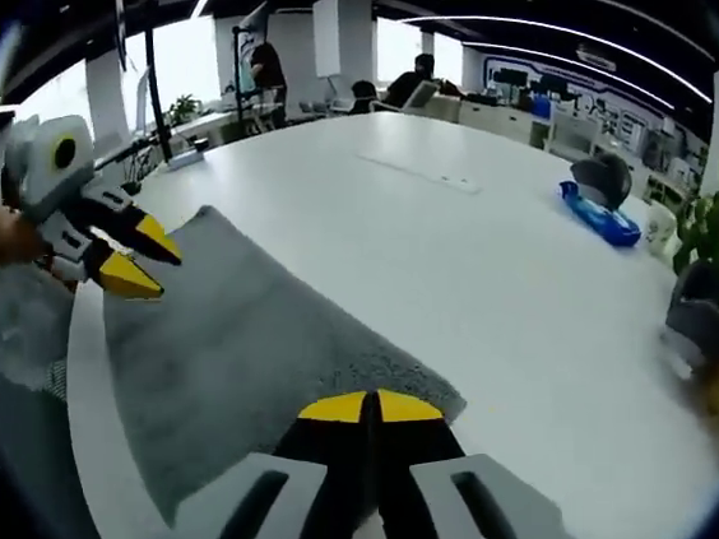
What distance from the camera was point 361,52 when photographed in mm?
3318

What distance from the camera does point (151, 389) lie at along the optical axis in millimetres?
135

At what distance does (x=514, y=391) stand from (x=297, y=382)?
0.469 feet

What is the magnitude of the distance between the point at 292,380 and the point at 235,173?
465 mm

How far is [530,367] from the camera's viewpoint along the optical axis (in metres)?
0.157

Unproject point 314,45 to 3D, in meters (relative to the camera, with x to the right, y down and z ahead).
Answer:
(-0.784, -3.813, 3.346)

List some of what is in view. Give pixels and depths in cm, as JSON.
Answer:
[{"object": "towel", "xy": [247, 357], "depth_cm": 16.4}]

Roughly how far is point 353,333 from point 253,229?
7.82 inches

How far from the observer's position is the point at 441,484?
0.046 metres

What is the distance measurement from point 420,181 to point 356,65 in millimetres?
4334

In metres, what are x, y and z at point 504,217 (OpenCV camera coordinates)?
(0.194, -0.071, 0.320)

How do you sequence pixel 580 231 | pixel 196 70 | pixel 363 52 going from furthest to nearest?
pixel 363 52
pixel 196 70
pixel 580 231

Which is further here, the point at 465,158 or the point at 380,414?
the point at 465,158

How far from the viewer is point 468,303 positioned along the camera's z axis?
0.682 feet

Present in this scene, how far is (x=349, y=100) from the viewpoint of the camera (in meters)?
2.716

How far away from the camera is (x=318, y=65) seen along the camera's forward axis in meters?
3.482

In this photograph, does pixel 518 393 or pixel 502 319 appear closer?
pixel 518 393

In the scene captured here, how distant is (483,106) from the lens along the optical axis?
2086 mm
